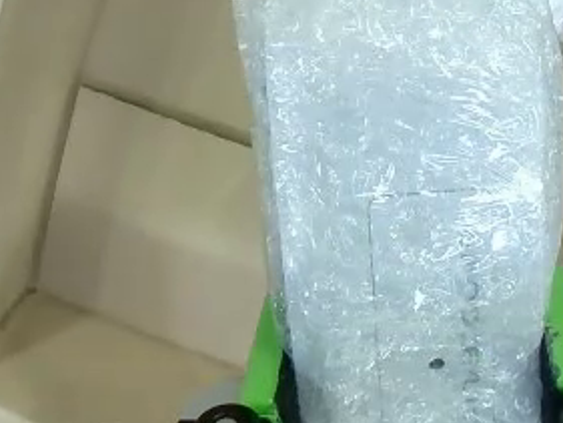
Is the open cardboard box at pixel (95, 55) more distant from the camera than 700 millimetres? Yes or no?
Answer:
no
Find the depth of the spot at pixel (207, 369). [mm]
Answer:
Estimated at 387 millimetres.
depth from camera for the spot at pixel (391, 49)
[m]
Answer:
I'd say 0.109 metres.
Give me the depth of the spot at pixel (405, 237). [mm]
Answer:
Roughly 118 millimetres.
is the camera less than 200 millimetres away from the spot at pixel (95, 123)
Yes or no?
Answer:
no
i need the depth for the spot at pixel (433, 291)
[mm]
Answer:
Approximately 120 millimetres.
